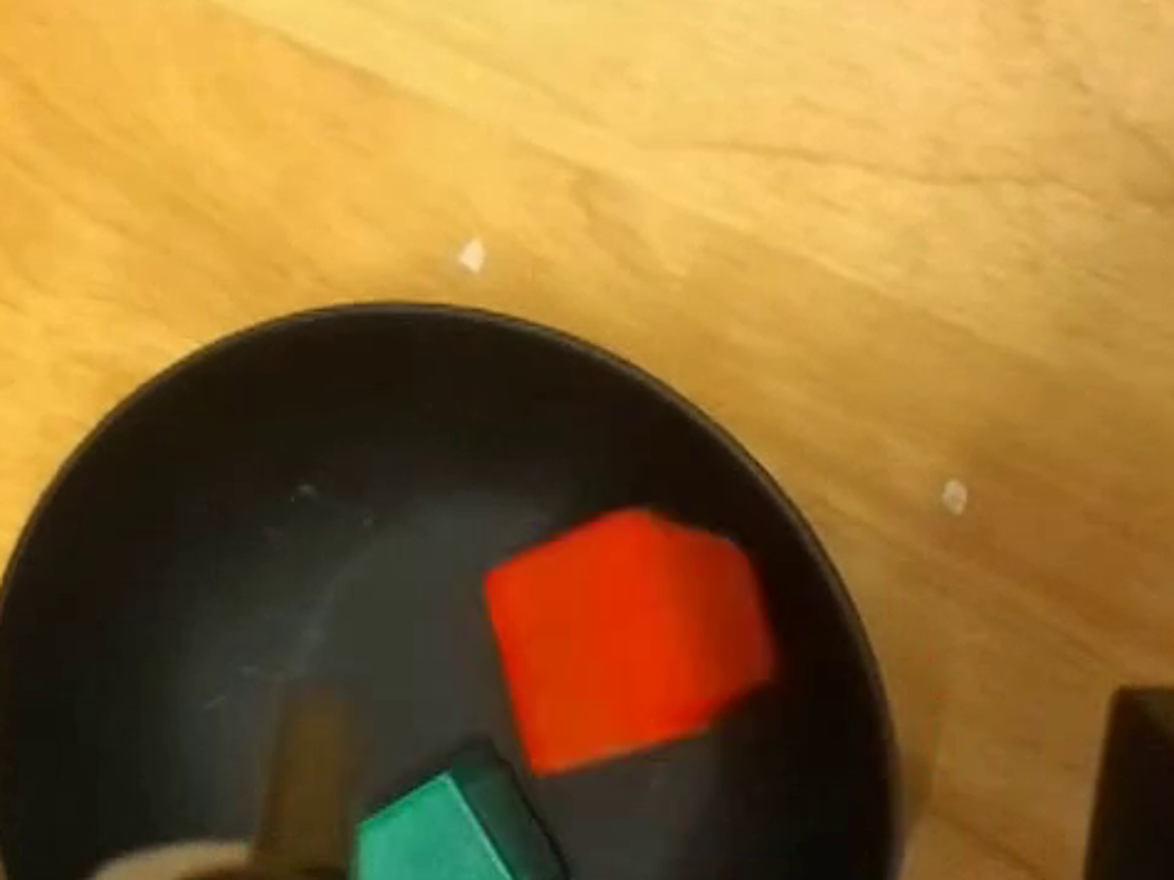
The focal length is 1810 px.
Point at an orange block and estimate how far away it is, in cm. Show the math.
Pixel: (601, 641)
Endpoints: (604, 515), (661, 745)
Size in pixels = sqrt((661 - 604)^2 + (745 - 515)^2) = 237 px
Real size: about 4.4 cm
Distance = focal length * real size / size in pixels = 1810 * 4.4 / 237 = 33.6 cm
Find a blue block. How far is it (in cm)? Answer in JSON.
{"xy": [451, 873], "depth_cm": 35.9}
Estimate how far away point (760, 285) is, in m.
0.347
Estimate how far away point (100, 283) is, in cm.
39.2
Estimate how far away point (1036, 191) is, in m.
0.328
